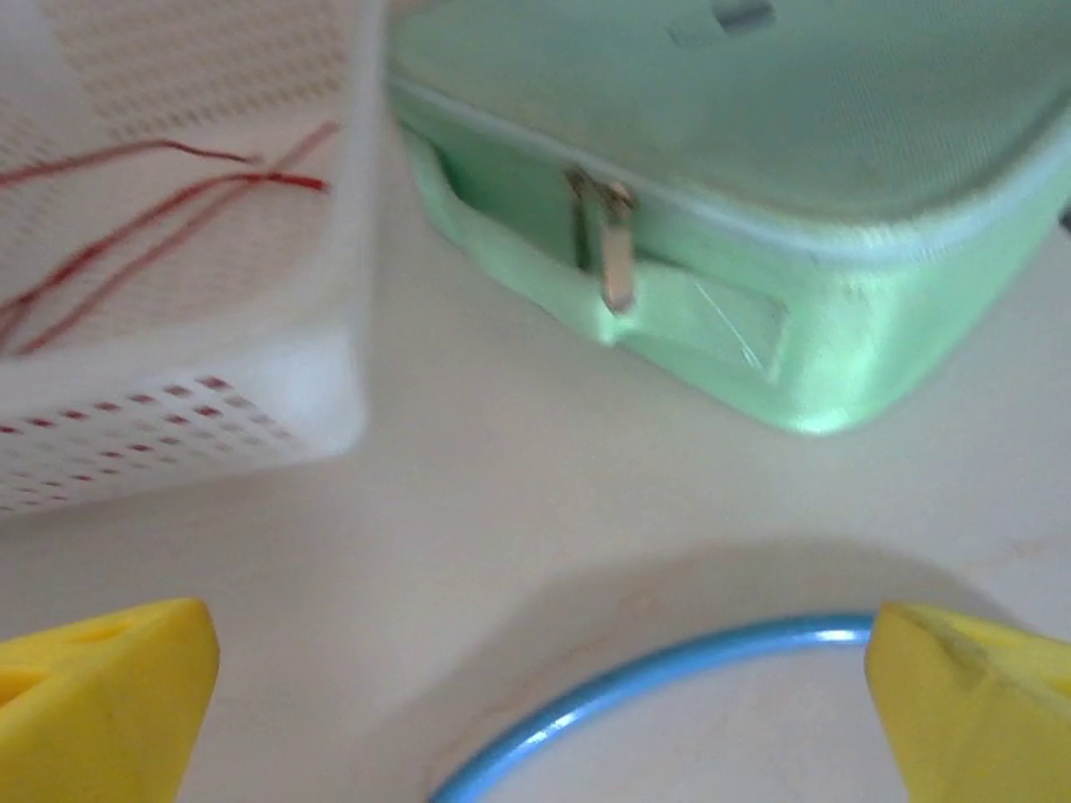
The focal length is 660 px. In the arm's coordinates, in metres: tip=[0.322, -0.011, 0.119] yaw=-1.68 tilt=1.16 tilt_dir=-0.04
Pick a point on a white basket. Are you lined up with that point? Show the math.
White basket: at (218, 367)
Going straight down, the gripper lands at: (599, 774)
Error right in the image ≈ -0.077 m
Error up in the image ≈ 0.068 m
Image right, in the arm's axes = (cos(yaw), sin(yaw)) = (cos(-1.68), sin(-1.68)) = (-0.109, -0.994)
Image up, in the arm's axes = (-sin(yaw), cos(yaw)) = (0.994, -0.109)
Move = error right · image right + error up · image up = -0.077 · (-0.109, -0.994) + 0.068 · (0.994, -0.109) = (0.076, 0.069) m
Target = tip + move = (0.322, -0.011) + (0.076, 0.069) = (0.398, 0.058) m
Distance to move = √(0.076² + 0.069²) = 0.103 m
Lined up (within 0.02 m)? 0.103 ≥ 0.02, so no
